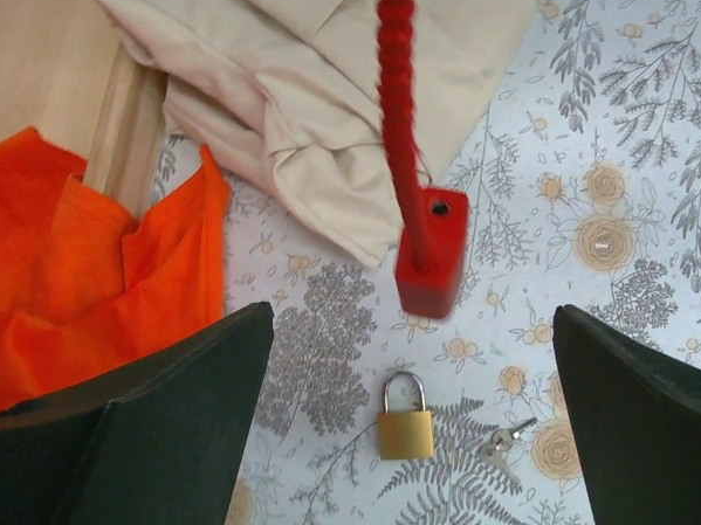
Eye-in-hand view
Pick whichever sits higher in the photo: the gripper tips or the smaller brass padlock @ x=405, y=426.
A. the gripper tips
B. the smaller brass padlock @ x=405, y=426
A. the gripper tips
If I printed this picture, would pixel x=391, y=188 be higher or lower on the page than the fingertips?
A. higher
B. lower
A. higher
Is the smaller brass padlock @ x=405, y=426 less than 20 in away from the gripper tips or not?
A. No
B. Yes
B. Yes
